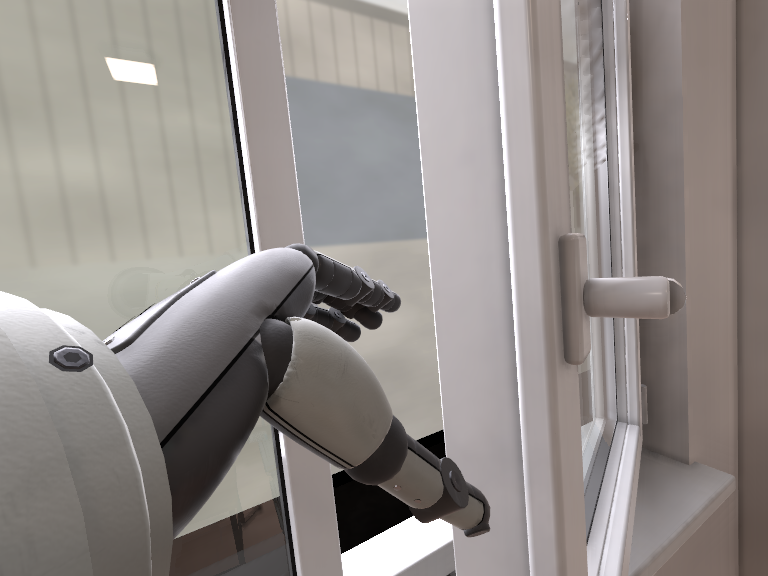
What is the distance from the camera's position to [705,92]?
66.7 cm

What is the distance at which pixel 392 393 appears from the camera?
240.9cm

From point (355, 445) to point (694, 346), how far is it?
864 millimetres

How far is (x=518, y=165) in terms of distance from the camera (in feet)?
0.558

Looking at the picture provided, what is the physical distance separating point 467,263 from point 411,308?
7.424 ft

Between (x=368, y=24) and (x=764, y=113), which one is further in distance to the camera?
(x=368, y=24)

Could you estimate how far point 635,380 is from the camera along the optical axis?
661 mm

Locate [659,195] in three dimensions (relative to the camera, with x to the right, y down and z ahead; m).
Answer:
(0.536, -0.180, 0.672)

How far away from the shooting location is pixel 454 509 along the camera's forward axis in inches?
3.86

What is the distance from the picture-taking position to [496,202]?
0.194 metres

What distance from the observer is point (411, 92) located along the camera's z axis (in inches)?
94.65

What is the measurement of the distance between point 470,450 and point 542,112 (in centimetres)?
20.0

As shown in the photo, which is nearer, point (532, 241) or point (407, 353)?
point (532, 241)

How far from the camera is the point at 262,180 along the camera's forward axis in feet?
1.187

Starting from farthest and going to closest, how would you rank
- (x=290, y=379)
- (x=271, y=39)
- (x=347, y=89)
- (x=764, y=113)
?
(x=347, y=89), (x=764, y=113), (x=271, y=39), (x=290, y=379)

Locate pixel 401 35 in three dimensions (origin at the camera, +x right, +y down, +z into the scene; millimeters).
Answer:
(119, -1719, 2351)

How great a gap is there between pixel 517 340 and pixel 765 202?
0.927 metres

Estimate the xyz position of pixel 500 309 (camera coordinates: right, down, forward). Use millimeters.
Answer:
(68, 12, 201)

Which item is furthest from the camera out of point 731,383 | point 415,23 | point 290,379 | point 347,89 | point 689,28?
point 347,89

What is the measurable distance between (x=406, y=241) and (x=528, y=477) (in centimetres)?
227.8

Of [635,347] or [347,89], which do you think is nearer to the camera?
[635,347]

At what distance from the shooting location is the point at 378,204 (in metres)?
2.308

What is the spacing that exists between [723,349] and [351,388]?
100.8cm
